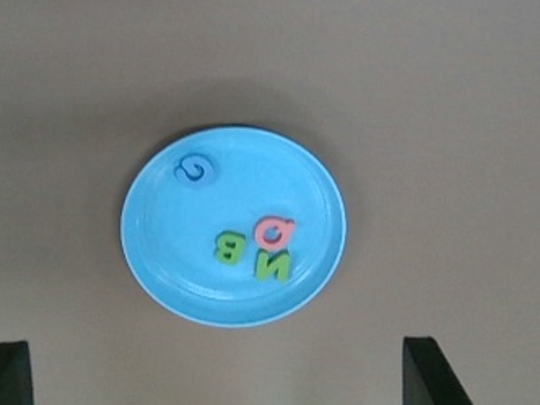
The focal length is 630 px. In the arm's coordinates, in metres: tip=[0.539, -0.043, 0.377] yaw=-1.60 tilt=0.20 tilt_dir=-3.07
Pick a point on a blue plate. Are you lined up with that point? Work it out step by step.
Blue plate: pixel (235, 212)
Going straight down, the gripper lands at: (231, 49)
Error right in the image: about -0.001 m
Error up in the image: about -0.150 m
Image right, in the arm's axes = (cos(yaw), sin(yaw)) = (cos(-1.60), sin(-1.60)) = (-0.029, -1.000)
Image up, in the arm's axes = (-sin(yaw), cos(yaw)) = (1.000, -0.029)
Move = error right * image right + error up * image up = -0.001 * (-0.029, -1.000) + (-0.150) * (1.000, -0.029) = (-0.150, 0.005) m
New position = tip + move = (0.539, -0.043) + (-0.150, 0.005) = (0.389, -0.038) m
Length of the move = sqrt((-0.150)^2 + 0.005^2) = 0.150 m
Lined up (within 0.02 m)? 0.150 >= 0.02, so no
